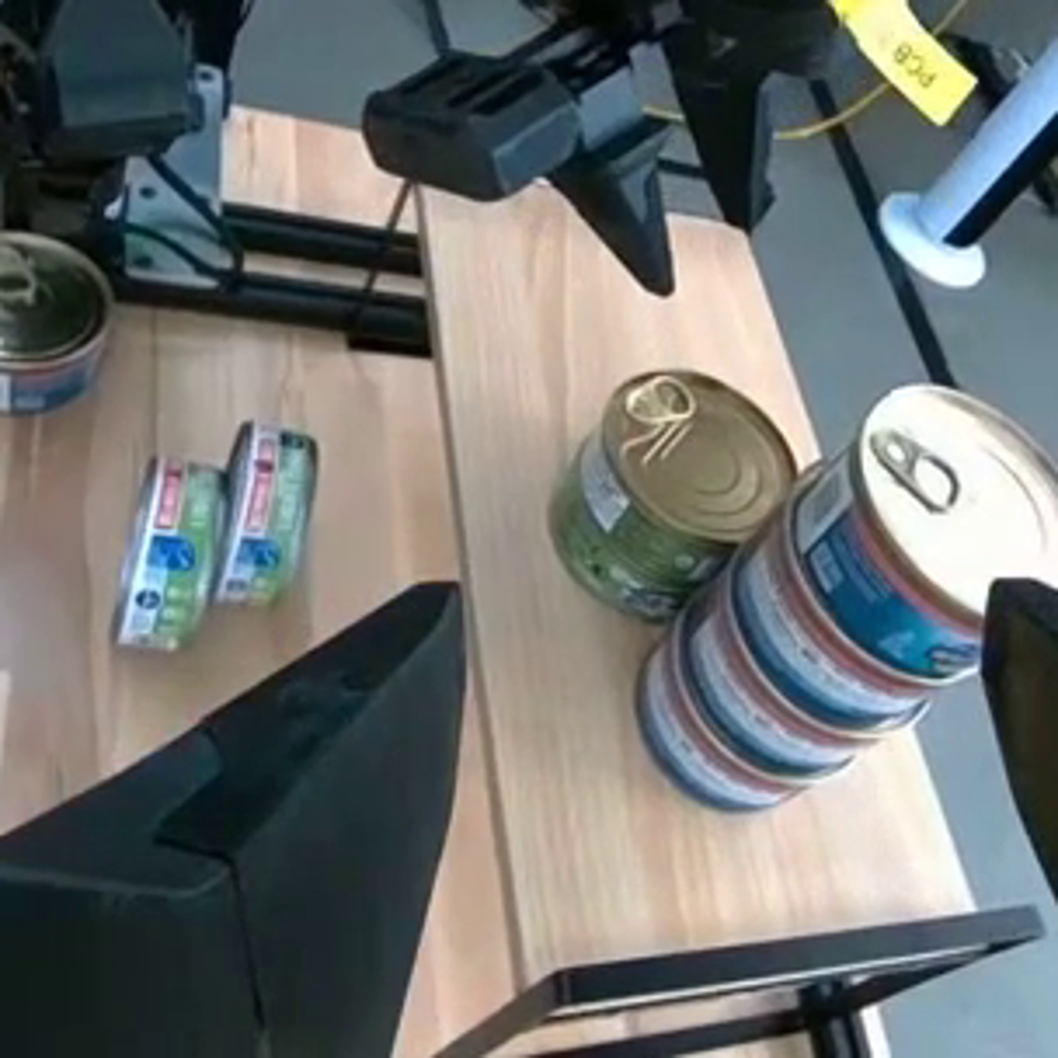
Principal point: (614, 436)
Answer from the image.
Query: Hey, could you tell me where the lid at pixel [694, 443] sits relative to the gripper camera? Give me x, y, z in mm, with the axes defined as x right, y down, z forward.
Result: (24, 5, 452)
